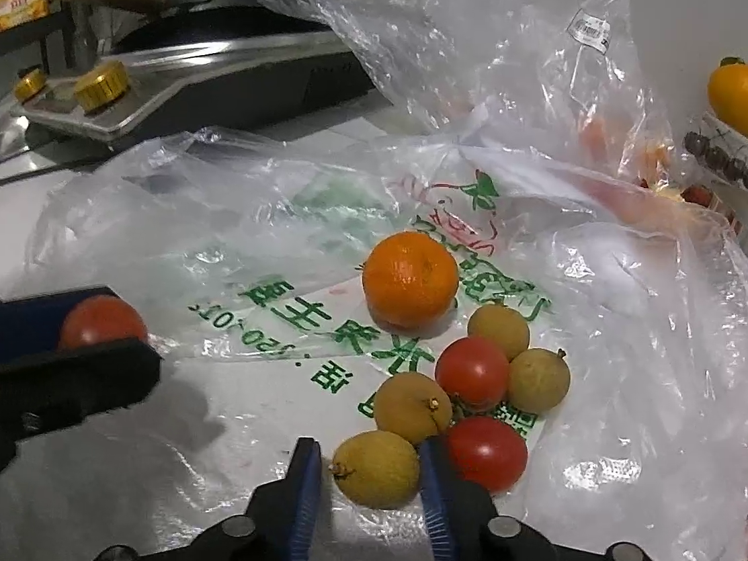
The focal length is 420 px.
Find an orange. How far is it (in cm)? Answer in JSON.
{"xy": [410, 275], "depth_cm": 15.9}
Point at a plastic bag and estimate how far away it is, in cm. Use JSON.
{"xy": [507, 11], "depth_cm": 20.8}
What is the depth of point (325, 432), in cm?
14.2
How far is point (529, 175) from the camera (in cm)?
19.4
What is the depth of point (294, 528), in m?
0.079
